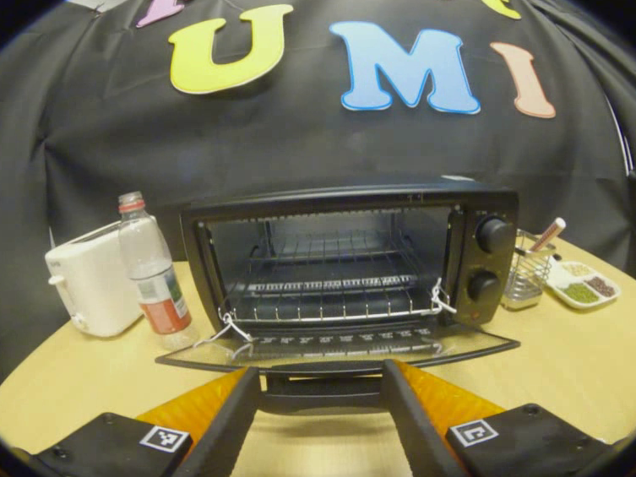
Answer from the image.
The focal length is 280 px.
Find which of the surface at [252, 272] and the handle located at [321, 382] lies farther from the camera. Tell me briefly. The surface at [252, 272] is deeper.
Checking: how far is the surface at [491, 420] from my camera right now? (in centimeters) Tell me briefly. I'd estimate 5.9 centimeters.
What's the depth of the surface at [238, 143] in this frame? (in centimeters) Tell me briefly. I'd estimate 56.0 centimeters.
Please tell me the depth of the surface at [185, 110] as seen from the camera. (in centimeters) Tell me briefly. 52.8 centimeters from the camera.
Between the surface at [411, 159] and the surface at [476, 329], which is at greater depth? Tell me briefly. Farther: the surface at [411, 159]
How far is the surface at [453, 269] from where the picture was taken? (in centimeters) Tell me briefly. The camera is 26.5 centimeters from the surface at [453, 269].
